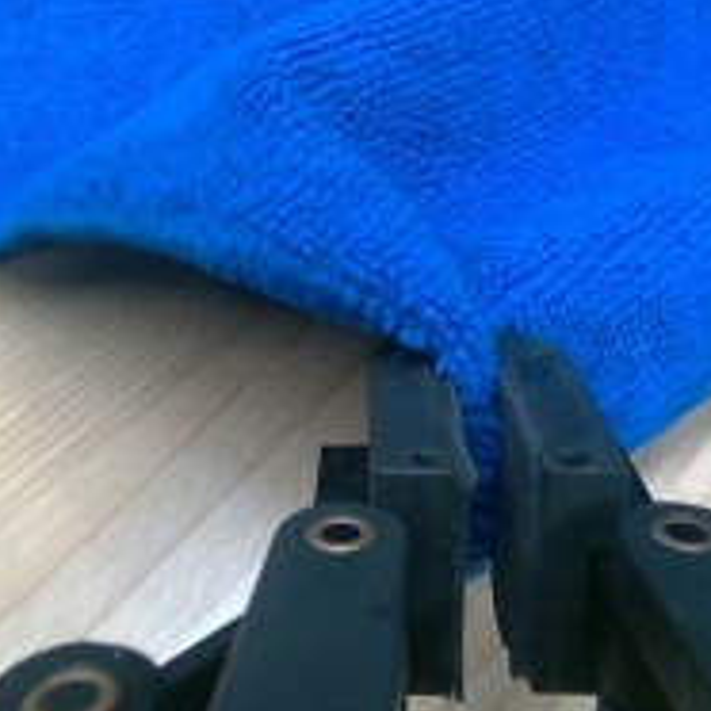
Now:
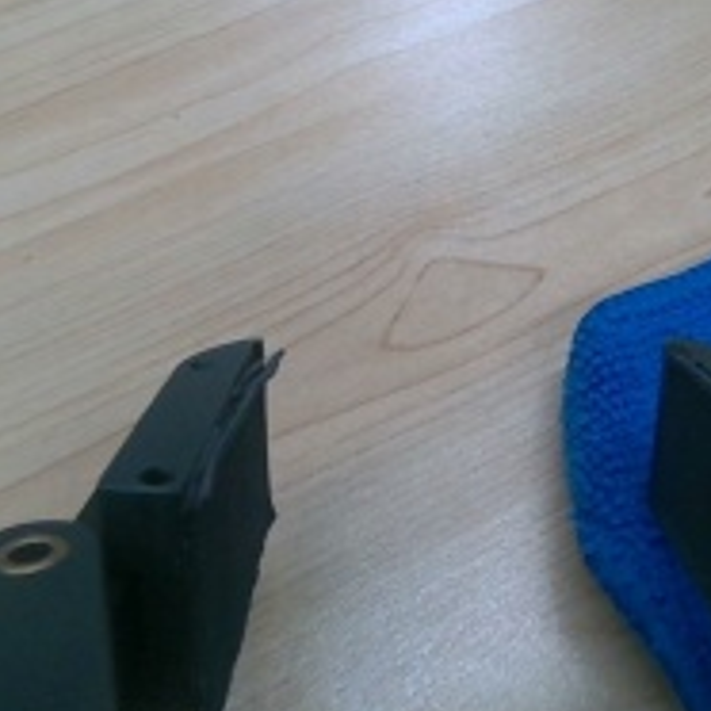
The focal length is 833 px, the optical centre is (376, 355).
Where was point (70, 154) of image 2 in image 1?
out of view
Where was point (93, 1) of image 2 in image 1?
out of view
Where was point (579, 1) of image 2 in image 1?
out of view
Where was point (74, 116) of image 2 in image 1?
out of view
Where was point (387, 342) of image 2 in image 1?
out of view
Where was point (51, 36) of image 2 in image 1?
out of view
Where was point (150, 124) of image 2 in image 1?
out of view
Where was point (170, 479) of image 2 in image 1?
on the gripper
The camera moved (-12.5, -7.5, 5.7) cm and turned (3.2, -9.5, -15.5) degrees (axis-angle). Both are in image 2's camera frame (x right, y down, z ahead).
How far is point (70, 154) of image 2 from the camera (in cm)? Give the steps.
In image 1: out of view, so can't triangulate
Estimated depth ≈ 16.1 cm
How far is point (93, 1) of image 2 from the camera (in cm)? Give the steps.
In image 1: out of view, so can't triangulate
Estimated depth ≈ 18.6 cm
